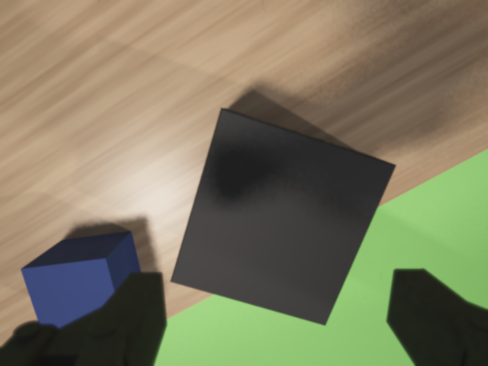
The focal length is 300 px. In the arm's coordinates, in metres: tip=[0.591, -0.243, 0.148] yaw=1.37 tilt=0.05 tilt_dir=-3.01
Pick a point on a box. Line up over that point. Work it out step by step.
Box: at (278, 217)
Where the gripper would land: (265, 224)
Error right in the image: about 0.006 m
Error up in the image: about 0.003 m
Image right, in the arm's axes = (cos(yaw), sin(yaw)) = (cos(1.37), sin(1.37)) = (0.199, 0.980)
Image up, in the arm's axes = (-sin(yaw), cos(yaw)) = (-0.980, 0.199)
Move = error right * image right + error up * image up = 0.006 * (0.199, 0.980) + 0.003 * (-0.980, 0.199) = (-0.002, 0.006) m
New position = tip + move = (0.591, -0.243) + (-0.002, 0.006) = (0.589, -0.237) m
Length of the move = sqrt((-0.002)^2 + 0.006^2) = 0.006 m
Lined up before moving (within 0.02 m)? 0.006 < 0.02, so yes
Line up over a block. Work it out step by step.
Block: at (78, 275)
Where the gripper would land: (265, 224)
Error right in the image: about -0.099 m
Error up in the image: about -0.033 m
Image right, in the arm's axes = (cos(yaw), sin(yaw)) = (cos(1.37), sin(1.37)) = (0.199, 0.980)
Image up, in the arm's axes = (-sin(yaw), cos(yaw)) = (-0.980, 0.199)
Move = error right * image right + error up * image up = -0.099 * (0.199, 0.980) + (-0.033) * (-0.980, 0.199) = (0.013, -0.104) m
New position = tip + move = (0.591, -0.243) + (0.013, -0.104) = (0.604, -0.347) m
Length of the move = sqrt(0.013^2 + (-0.104)^2) = 0.105 m
Lined up before moving (within 0.02 m)? 0.105 >= 0.02, so no
